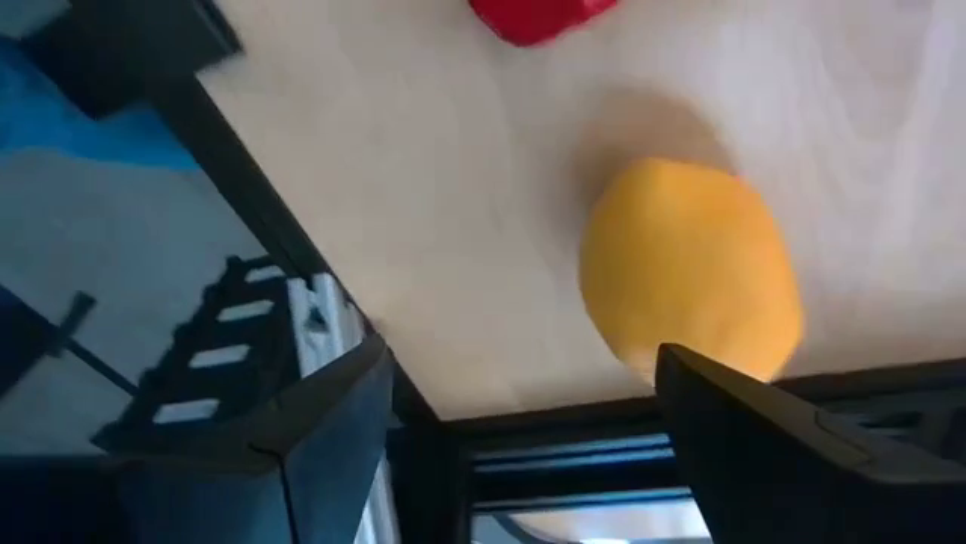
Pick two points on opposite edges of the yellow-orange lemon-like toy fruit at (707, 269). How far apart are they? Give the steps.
True size ≈ 5.4 cm
Edge pixels: (580, 271), (791, 268)
Size in pixels = √((791 − 580)² + (271 − 268)²) = 211 px
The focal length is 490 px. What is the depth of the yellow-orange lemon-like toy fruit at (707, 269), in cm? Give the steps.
Depth = focal length × true size ÷ size in pixels = 490 × 5.4 ÷ 211 = 12.5 cm
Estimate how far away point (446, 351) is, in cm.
20.7
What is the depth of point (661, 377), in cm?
10.6
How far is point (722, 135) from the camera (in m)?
0.134
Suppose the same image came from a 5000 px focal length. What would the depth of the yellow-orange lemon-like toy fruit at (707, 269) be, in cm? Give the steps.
Depth = focal length × true size ÷ size in pixels = 5000 × 5.4 ÷ 211 = 128.0 cm
